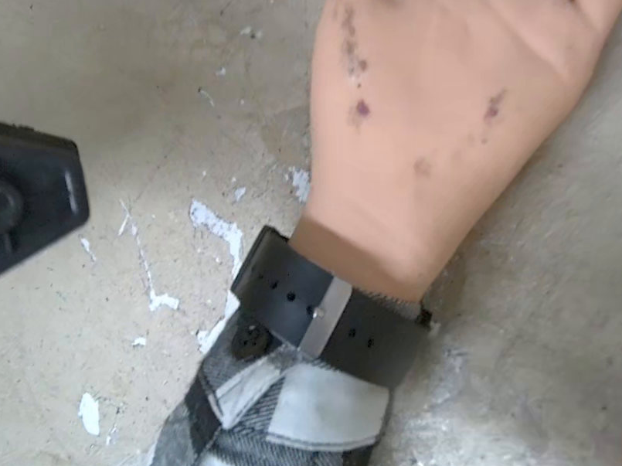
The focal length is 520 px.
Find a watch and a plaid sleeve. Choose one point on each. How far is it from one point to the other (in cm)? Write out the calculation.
Watch: pixel (335, 322), depth ≈ 14.0 cm
Plaid sleeve: pixel (273, 429), depth ≈ 14.3 cm
Gap across the image ≈ 3.3 cm
Depth gap = 14.3 − 14.0 = 0.3 cm
Distance = √(gap across the image² + depth gap²) = √(3.3² + 0.3²) = 3.3 cm
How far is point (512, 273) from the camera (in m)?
0.180
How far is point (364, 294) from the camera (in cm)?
14.3
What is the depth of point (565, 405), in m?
0.169
